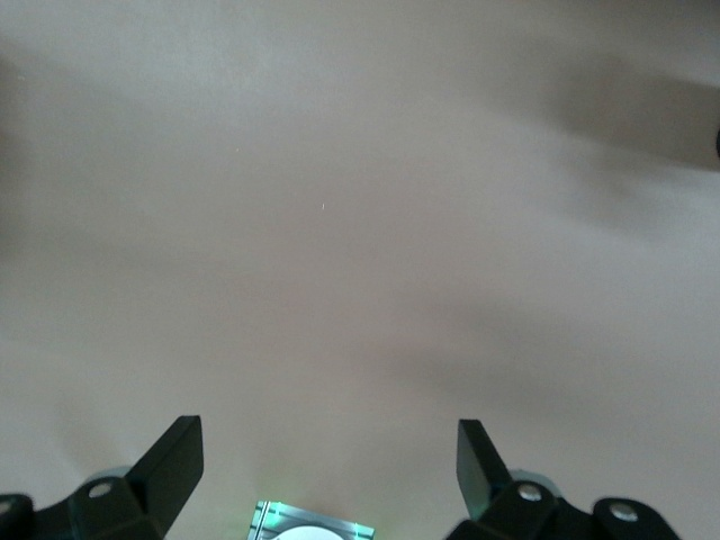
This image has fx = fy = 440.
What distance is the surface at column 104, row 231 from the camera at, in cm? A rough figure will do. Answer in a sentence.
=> The surface at column 104, row 231 sits 59cm from the camera.
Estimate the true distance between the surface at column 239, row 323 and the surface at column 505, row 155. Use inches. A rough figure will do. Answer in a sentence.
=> A string stretched from the surface at column 239, row 323 to the surface at column 505, row 155 would measure 17in.
